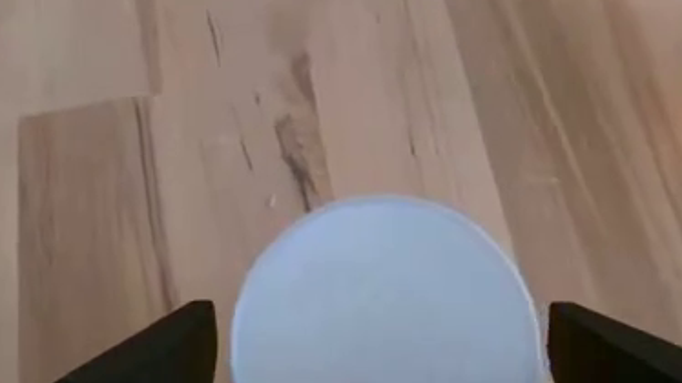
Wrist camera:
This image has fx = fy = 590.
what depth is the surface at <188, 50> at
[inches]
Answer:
About 7.1 in.
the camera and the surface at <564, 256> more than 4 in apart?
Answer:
Yes.
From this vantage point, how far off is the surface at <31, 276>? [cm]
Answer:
About 15.6 cm.
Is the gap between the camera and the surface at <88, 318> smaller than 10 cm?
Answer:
No.
